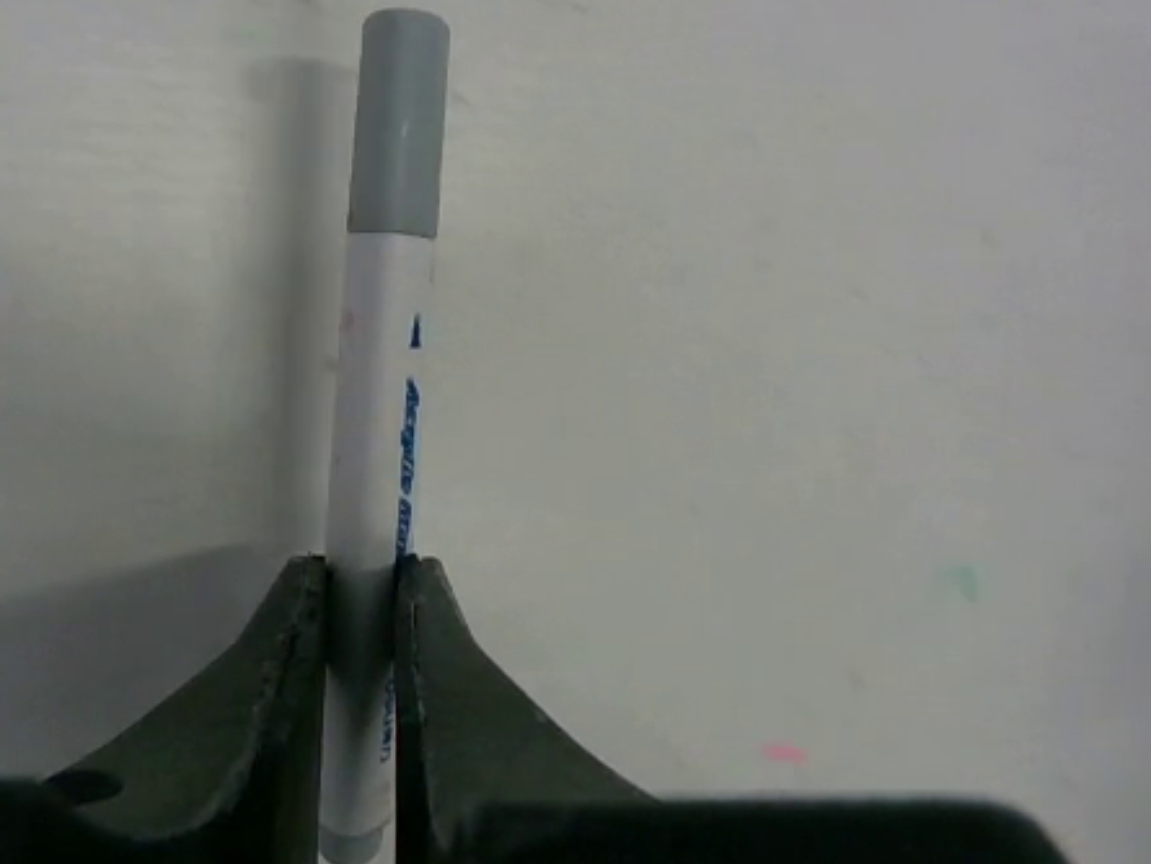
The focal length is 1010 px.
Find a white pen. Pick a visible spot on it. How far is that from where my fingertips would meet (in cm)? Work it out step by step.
Where the fingertips would meet: pixel (381, 570), depth ~ 14.8 cm
White pen: pixel (407, 45), depth ~ 13.6 cm
Forward = object depth - fingertip depth = 13.6 - 14.8 = -1.2 cm
Right of the fingertips ~ 0.4 cm
Down from the fingertips ~ -7.3 cm
Straight-line distance = sqrt(forward**2 + right**2 + down**2) = sqrt((-1.2)**2 + 0.4**2 + (-7.3)**2) = 7.4 cm
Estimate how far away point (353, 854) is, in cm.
15.1
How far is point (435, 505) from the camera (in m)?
0.177
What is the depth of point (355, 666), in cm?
14.2
